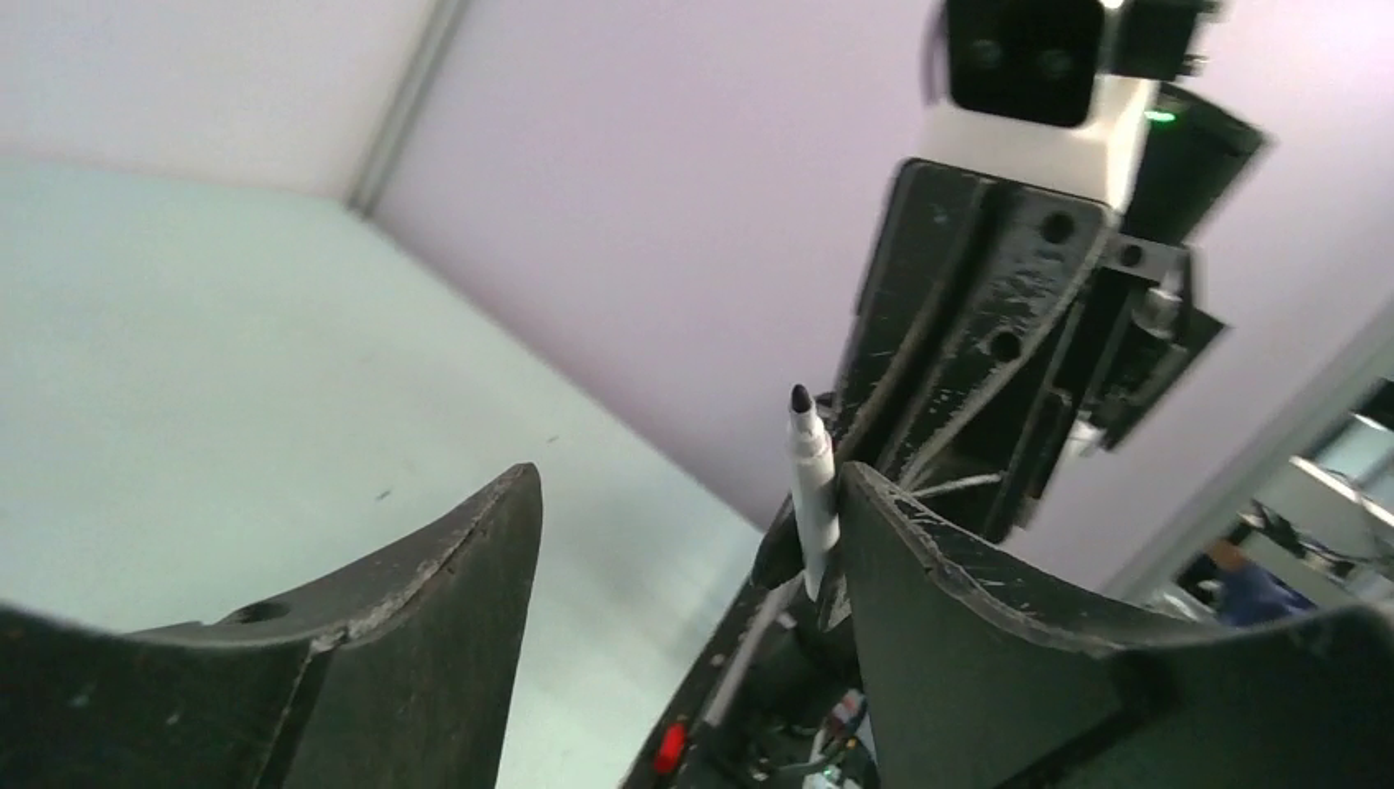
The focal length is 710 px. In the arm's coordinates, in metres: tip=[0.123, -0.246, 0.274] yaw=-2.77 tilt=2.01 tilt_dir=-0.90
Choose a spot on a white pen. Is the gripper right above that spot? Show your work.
White pen: pixel (811, 444)
Spot straight below the gripper: below the picture
Offset right in the picture ≈ 0.016 m
Offset up in the picture ≈ -0.004 m
Picture right, in the arm's axes = (cos(yaw), sin(yaw)) = (cos(-2.77), sin(-2.77)) = (-0.932, -0.363)
Picture up, in the arm's axes = (-sin(yaw), cos(yaw)) = (0.363, -0.932)
Move = offset right * picture right + offset up * picture up = 0.016 * (-0.932, -0.363) + (-0.004) * (0.363, -0.932) = (-0.016, -0.002) m
Goal = tip + move = (0.123, -0.246) + (-0.016, -0.002) = (0.107, -0.248) m
Distance to move = sqrt((-0.016)^2 + (-0.002)^2) = 0.016 m
Lined up (within 0.02 m)? 0.016 < 0.02, so yes
